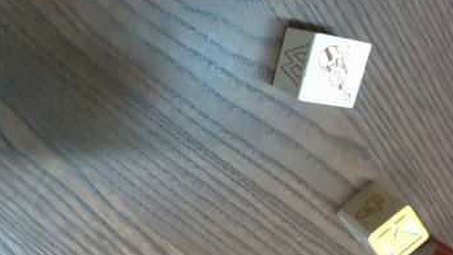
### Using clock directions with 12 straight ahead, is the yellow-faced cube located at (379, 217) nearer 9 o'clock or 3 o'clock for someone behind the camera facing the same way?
3 o'clock

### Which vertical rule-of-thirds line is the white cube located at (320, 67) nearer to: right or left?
right

